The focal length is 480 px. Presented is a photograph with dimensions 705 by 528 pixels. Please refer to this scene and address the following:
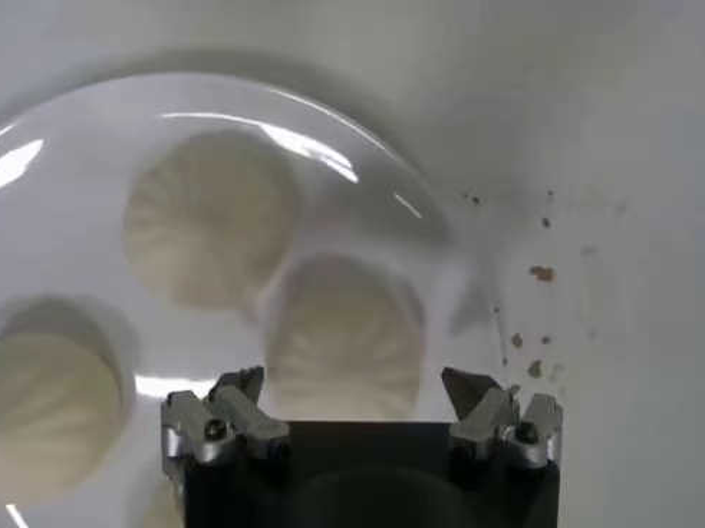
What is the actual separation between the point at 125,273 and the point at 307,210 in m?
0.101

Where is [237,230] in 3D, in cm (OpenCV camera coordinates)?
(-5.1, -1.5, 21.0)

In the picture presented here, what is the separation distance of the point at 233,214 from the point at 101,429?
0.389 feet

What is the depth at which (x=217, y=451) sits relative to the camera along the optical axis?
0.139 m

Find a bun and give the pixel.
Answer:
(345, 337)

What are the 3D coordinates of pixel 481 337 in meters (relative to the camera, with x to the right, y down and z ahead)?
(0.070, 0.040, 0.260)

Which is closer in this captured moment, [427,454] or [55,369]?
[427,454]

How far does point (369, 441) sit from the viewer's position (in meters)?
0.157

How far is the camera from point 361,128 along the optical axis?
24.4cm

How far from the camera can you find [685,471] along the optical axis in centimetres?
29.2

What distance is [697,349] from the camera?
0.293 meters

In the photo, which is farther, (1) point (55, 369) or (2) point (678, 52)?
(2) point (678, 52)

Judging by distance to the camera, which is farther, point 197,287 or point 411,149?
point 411,149

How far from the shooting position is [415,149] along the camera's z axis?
27.0cm

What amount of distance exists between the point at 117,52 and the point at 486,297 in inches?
9.32

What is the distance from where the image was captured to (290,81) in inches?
10.25

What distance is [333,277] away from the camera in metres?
0.257

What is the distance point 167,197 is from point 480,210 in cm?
16.8
